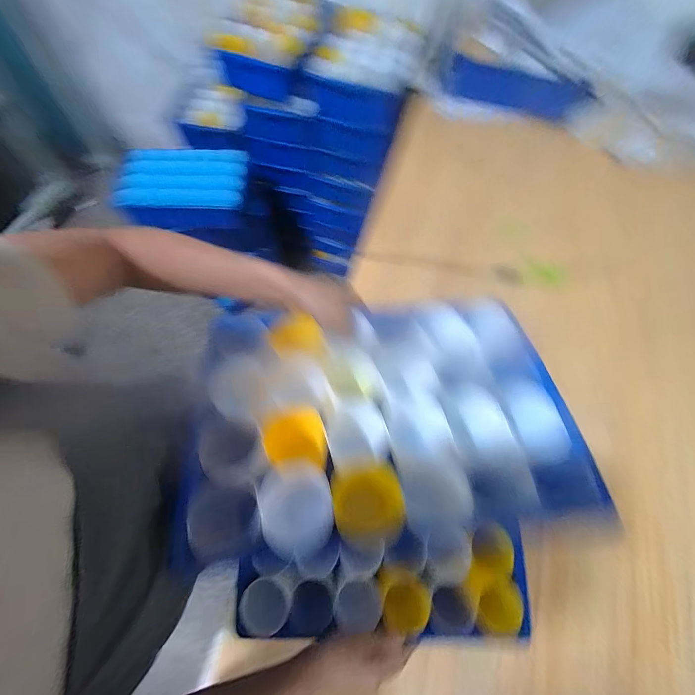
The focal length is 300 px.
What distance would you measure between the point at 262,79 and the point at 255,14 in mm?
251

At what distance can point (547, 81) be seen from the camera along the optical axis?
89.1 centimetres

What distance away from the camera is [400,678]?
492 mm

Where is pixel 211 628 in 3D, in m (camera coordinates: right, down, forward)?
(-0.217, 0.448, 0.473)

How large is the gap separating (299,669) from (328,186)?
129.2cm

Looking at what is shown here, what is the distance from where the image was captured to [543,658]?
496 millimetres

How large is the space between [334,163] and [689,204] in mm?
1005

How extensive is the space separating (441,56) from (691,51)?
77.5cm

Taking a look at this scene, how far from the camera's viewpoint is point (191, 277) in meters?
0.347

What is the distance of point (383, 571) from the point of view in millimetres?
423

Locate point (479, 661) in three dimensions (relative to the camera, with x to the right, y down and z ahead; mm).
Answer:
(219, 519, 490)

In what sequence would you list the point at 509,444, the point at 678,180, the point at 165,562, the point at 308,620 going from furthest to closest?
the point at 678,180, the point at 308,620, the point at 509,444, the point at 165,562

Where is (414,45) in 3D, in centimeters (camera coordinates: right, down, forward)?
(21.0, -94.5, 92.8)

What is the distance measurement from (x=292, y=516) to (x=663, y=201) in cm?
111.0

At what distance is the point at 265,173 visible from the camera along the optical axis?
3.853ft

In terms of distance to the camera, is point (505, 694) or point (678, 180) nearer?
point (505, 694)

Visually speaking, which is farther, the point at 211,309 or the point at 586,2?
the point at 586,2

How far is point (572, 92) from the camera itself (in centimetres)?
88.7

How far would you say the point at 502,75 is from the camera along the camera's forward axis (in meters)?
0.896

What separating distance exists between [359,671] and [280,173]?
1368 millimetres

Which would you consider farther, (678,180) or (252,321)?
(678,180)

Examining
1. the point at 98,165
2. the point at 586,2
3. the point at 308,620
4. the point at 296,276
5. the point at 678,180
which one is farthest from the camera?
the point at 98,165

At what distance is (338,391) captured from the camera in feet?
1.086
